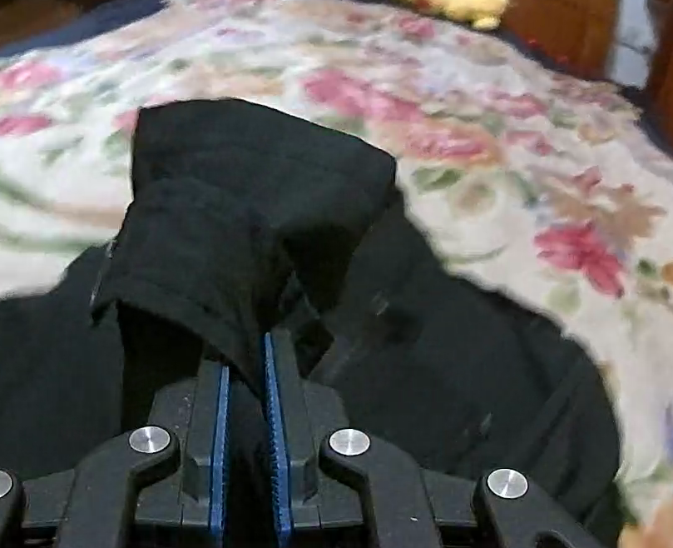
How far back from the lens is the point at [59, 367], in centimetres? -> 29.1 cm
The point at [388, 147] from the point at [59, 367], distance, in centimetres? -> 53.5 cm
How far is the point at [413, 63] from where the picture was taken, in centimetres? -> 113.9 cm
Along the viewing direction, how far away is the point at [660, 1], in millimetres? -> 1345 mm
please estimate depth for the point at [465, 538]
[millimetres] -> 74 mm
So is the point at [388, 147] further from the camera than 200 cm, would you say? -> no
